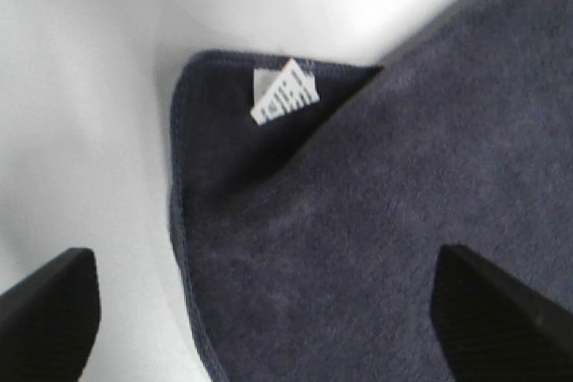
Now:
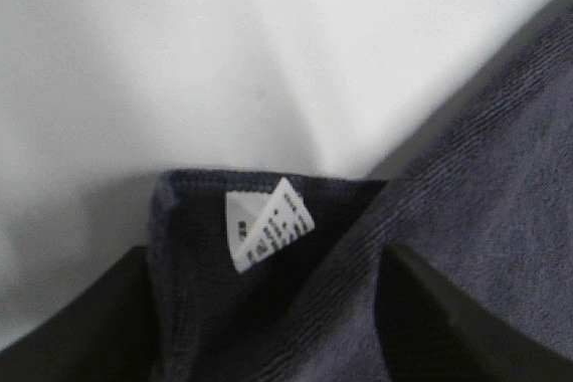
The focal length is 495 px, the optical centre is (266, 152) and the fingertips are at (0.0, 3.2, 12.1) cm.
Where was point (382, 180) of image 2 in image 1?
[382, 65]
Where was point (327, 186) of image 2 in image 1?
[335, 70]
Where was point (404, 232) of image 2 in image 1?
[393, 102]
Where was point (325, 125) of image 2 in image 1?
[335, 21]
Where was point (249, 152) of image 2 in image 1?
[273, 39]
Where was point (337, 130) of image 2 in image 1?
[346, 25]
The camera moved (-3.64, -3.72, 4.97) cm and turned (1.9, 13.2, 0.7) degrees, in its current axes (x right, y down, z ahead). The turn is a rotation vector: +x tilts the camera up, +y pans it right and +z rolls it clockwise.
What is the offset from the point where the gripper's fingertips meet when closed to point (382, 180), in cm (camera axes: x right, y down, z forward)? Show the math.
Same point in image 1: (382, 65)
Lens distortion: small
Without the rotation = (382, 65) rotated by (-1.9, -13.2, -0.7) degrees = (265, 83)
Shift in x = 265 - 382 = -117 px
Pixels from centre = 265 - 266 = -1 px
Depth = (focal length × move right - pixels from centre × move ahead) / shift = (495 × (-3.64) - (-1) × 4.97) / (-117) = (-1801.8 - (-4.97)) / (-117) = -1796.83 / (-117) = 15.4 cm
Right of the camera = (x - centre x) × depth / focal length = (382 - 266) × 15.4 / 495 = 3.6 cm
Down from the camera = (y - centre y) × depth / focal length = (180 - 152) × 15.4 / 495 = 0.9 cm
From the fingertips = (right, down, depth) - fingertips = (3.6, 0.9, 15.4) - (0.0, 3.2, 12.1) = (3.6, -2.3, 3.3) cm
Is that point where the fingertips would close? no
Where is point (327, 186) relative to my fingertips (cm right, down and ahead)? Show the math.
Same point in image 1: (335, 70)
Lens distortion: small
Without the rotation = (335, 70) rotated by (-1.9, -13.2, -0.7) degrees = (219, 87)
Shift in x = 219 - 327 = -108 px
Pixels from centre = 219 - 266 = -47 px
Depth = (focal length × move right - pixels from centre × move ahead) / shift = (495 × (-3.64) - (-47) × 4.97) / (-108) = (-1801.8 - (-233.59)) / (-108) = -1568.21 / (-108) = 14.5 cm
Right of the camera = (x - centre x) × depth / focal length = (327 - 266) × 14.5 / 495 = 1.8 cm
Down from the camera = (y - centre y) × depth / focal length = (186 - 152) × 14.5 / 495 = 1.0 cm
From the fingertips = (right, down, depth) - fingertips = (1.8, 1.0, 14.5) - (0.0, 3.2, 12.1) = (1.8, -2.2, 2.4) cm
Is that point where the fingertips would close? no
